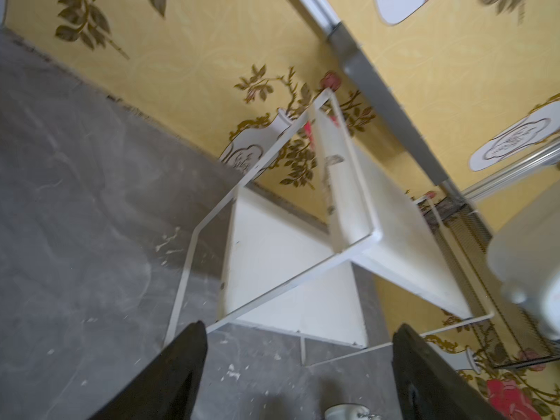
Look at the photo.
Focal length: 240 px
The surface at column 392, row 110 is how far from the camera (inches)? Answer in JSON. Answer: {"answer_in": 15.2}
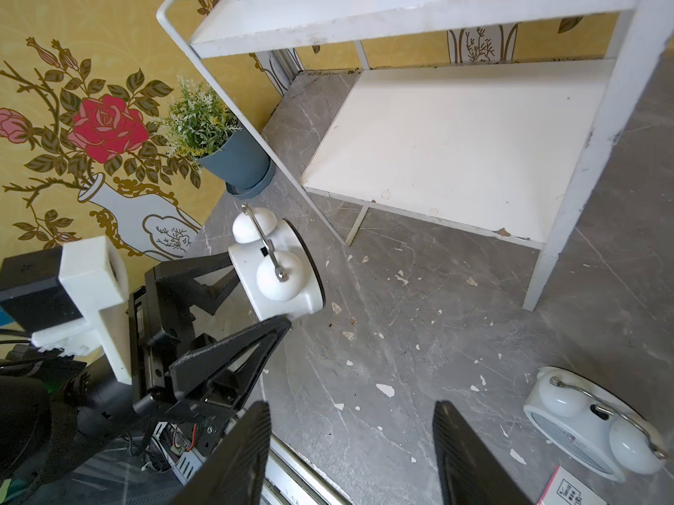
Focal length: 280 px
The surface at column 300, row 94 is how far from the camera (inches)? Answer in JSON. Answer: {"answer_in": 30.5}
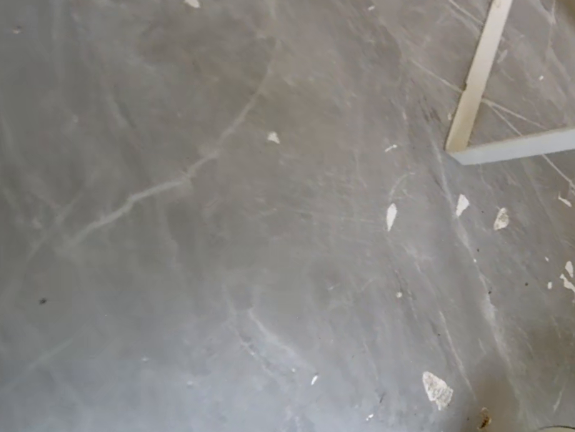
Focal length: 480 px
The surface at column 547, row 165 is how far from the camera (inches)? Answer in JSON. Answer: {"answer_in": 10.0}
